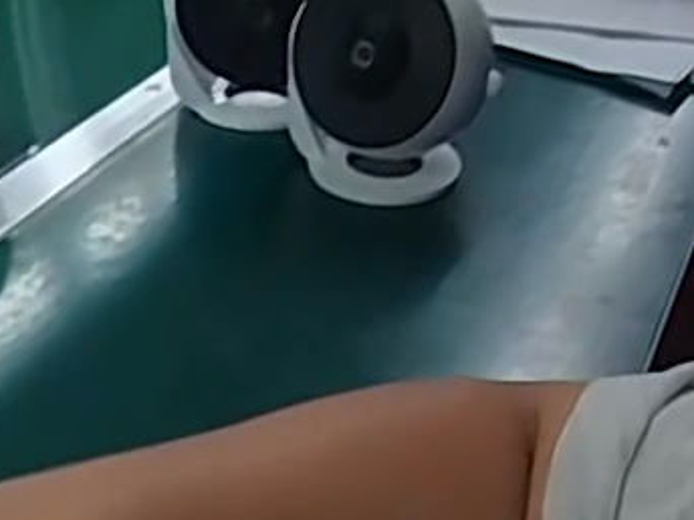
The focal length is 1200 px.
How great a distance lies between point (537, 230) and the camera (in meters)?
0.705

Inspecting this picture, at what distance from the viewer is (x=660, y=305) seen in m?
0.631

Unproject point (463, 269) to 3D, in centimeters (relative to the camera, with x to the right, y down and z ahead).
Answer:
(6.4, 0.5, 66.2)

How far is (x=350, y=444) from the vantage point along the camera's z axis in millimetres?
332

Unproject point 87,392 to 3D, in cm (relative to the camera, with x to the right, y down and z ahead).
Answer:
(-12.0, 6.1, 55.8)

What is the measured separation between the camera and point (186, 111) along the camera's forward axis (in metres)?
0.803

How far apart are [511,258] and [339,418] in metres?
0.345

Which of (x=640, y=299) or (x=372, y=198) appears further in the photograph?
(x=372, y=198)

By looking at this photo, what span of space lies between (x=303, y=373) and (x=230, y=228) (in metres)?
0.138

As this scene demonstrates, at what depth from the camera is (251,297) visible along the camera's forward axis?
62.7cm

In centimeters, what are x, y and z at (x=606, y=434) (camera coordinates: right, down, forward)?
(7.3, 4.9, 33.6)

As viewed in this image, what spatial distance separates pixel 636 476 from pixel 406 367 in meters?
0.275

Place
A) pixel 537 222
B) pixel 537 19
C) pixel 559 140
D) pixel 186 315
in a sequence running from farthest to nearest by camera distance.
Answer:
pixel 537 19 → pixel 559 140 → pixel 537 222 → pixel 186 315

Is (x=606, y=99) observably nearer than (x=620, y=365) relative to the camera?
No

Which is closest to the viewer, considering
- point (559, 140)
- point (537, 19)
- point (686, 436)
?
point (686, 436)

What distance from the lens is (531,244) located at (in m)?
0.689

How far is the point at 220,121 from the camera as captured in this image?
80.3 centimetres

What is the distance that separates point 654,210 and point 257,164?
24.6 cm

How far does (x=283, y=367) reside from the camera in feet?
1.928

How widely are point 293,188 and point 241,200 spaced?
3.2 centimetres

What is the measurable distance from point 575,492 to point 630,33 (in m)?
0.656

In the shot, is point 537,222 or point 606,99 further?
point 606,99

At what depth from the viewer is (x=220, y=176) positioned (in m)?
0.744
